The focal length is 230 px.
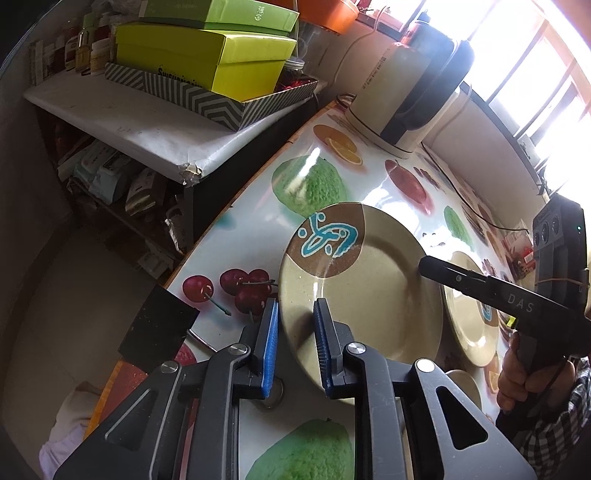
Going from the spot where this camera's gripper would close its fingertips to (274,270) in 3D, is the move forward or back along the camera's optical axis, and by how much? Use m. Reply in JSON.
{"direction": "forward", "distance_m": 0.022}

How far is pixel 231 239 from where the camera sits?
0.152 meters

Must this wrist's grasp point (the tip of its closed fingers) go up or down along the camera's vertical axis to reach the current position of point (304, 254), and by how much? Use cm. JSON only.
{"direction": "up", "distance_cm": 3.0}

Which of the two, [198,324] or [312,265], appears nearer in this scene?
[198,324]

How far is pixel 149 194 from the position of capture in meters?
0.363

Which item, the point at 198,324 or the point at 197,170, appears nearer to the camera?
the point at 198,324

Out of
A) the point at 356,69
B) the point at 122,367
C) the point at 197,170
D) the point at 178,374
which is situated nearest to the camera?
the point at 178,374

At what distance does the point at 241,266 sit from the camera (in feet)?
0.477

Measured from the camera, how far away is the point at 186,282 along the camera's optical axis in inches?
4.96

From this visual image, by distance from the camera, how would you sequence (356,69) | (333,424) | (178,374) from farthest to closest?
1. (356,69)
2. (333,424)
3. (178,374)

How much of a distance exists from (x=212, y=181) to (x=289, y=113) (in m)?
0.180

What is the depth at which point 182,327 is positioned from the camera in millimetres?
112

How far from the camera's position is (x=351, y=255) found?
16.3 centimetres

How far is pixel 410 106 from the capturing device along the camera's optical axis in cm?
24.8

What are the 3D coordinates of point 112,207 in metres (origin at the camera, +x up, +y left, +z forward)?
(0.088, 0.396, 0.375)

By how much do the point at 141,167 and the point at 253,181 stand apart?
0.406 m

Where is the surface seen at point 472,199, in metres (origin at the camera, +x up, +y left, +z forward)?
(0.127, -0.467, 0.449)

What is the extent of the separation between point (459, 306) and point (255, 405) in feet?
0.744

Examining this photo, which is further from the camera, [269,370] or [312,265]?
[312,265]

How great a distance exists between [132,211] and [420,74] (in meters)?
0.551

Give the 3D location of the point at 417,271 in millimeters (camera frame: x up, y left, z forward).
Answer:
(-20, -107, 175)

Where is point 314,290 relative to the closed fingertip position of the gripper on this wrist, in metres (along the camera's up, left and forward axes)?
(0.008, -0.013, 0.008)

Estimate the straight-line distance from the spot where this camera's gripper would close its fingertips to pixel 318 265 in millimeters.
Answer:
32

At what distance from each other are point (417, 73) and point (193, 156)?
0.311m

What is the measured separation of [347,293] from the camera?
15.1 cm

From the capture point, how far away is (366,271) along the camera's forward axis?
0.164m

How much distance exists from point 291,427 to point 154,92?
373mm
